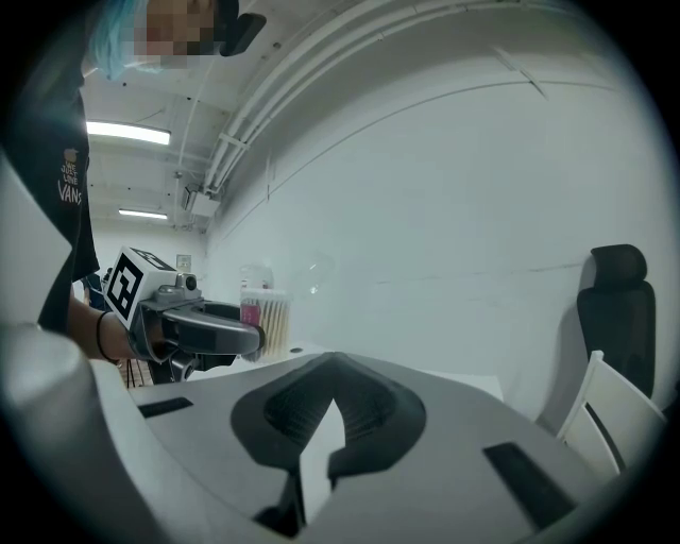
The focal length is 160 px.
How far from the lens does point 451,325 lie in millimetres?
600

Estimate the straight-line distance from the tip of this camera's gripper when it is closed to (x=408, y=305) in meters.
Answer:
0.71

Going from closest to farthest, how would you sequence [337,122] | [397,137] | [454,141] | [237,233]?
1. [454,141]
2. [397,137]
3. [337,122]
4. [237,233]

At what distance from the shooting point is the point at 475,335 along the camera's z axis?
1.743ft

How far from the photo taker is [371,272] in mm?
846

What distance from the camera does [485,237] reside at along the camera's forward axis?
0.52m

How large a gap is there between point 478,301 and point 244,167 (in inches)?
130.68

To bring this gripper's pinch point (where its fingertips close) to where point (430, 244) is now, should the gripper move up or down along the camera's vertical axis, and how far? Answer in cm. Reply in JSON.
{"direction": "up", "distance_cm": 17.7}

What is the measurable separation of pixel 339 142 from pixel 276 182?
2.657ft

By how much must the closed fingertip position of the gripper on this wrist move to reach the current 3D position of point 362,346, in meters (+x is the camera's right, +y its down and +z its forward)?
(0.145, 0.371, 0.750)

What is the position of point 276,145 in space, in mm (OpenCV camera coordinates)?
(-751, -1550, 1583)

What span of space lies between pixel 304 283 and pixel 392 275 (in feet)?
2.13

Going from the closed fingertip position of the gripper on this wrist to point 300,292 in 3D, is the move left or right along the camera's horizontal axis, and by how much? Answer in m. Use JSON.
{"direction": "left", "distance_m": 0.283}

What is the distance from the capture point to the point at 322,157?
43.19 inches

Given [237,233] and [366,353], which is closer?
[366,353]

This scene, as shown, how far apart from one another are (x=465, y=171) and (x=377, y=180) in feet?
1.51

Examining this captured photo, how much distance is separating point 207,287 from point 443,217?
4.90 metres

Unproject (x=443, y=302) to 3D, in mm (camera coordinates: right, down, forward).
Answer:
(462, 132, 626)

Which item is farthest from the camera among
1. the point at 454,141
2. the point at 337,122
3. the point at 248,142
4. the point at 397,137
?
the point at 248,142

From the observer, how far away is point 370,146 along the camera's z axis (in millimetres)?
852

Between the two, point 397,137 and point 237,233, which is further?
point 237,233

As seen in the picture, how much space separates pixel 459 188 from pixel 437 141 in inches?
11.88

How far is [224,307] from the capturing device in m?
0.19

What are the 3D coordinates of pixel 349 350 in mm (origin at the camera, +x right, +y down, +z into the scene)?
(64, 469, 909)

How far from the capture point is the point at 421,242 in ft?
2.28

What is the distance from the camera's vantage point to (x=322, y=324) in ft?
3.43

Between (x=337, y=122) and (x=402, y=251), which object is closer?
(x=402, y=251)
